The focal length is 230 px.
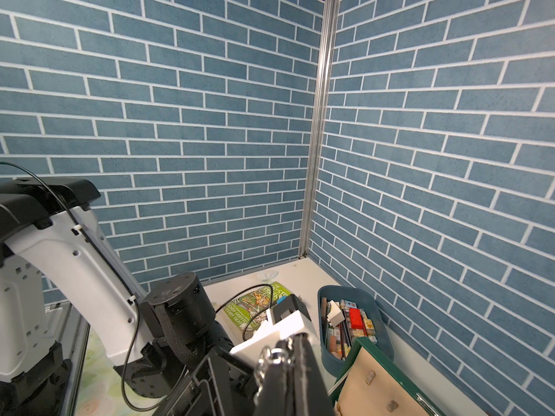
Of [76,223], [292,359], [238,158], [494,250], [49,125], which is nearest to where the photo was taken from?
[292,359]

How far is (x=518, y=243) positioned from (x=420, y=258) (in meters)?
0.198

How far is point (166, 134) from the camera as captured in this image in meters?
0.652

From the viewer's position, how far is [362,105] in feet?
2.279

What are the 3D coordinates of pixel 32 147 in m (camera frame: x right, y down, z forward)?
(-0.536, -0.122, 0.540)

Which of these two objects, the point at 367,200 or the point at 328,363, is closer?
the point at 328,363

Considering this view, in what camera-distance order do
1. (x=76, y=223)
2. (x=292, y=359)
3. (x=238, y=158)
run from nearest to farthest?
(x=292, y=359) → (x=76, y=223) → (x=238, y=158)

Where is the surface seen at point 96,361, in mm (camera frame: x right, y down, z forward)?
(-394, 312, 516)

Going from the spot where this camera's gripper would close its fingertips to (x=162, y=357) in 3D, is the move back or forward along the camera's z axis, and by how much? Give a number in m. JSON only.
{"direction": "forward", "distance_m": 0.184}

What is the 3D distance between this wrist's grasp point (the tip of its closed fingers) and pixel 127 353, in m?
0.269

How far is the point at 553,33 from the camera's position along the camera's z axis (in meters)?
0.359

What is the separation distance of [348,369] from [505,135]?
485 millimetres

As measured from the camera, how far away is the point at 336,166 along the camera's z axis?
816 millimetres

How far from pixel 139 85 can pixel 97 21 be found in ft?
0.400

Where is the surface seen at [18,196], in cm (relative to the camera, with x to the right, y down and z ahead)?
(-25.0, -1.0, 23.7)

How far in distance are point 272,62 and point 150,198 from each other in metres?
0.523

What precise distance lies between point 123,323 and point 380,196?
642mm

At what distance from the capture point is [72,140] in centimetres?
56.7

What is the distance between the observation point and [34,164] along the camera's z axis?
1.800ft

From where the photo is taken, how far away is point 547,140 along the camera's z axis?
0.373 m

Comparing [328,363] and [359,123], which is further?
[359,123]

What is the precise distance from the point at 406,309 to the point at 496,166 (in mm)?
396

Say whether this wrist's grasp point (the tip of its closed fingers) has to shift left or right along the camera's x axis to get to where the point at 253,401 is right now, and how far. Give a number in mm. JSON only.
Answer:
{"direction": "left", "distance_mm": 25}

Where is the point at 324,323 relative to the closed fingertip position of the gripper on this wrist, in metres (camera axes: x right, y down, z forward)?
(0.125, 0.237, 0.523)

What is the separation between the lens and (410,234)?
1.961 ft

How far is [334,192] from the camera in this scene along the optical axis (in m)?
0.838

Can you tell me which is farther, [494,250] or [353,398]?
[494,250]
